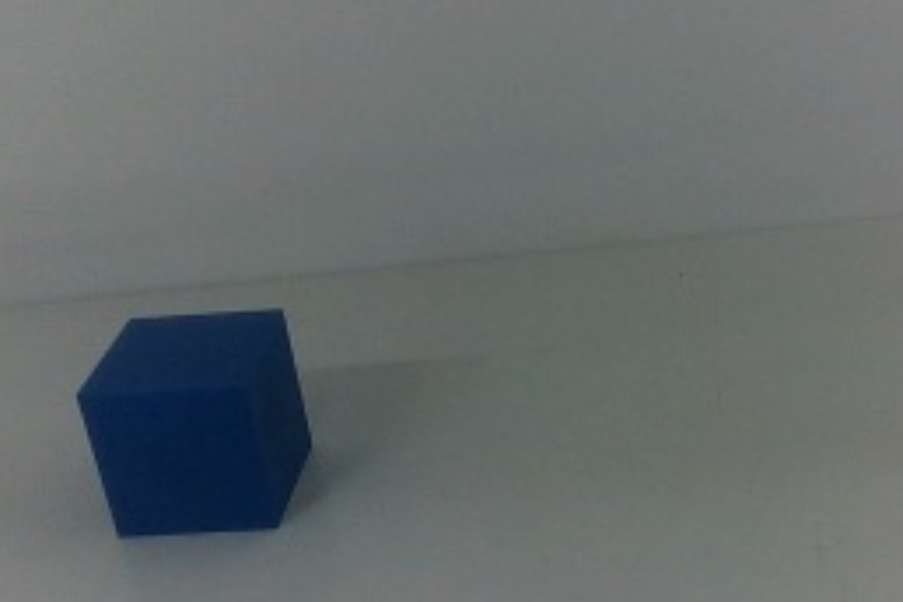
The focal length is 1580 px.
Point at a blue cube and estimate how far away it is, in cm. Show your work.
Pixel: (194, 425)
Opposite edges: (87, 433), (307, 416)
Size in the image = √((307 - 87)² + (433 - 416)²) = 221 px
Physical size ≈ 7.0 cm
Distance from the camera = focal length × physical size / size in the image = 1580 × 7.0 / 221 = 50.0 cm
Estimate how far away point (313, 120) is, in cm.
64.4
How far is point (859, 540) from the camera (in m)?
0.456
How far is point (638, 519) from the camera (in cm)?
47.5
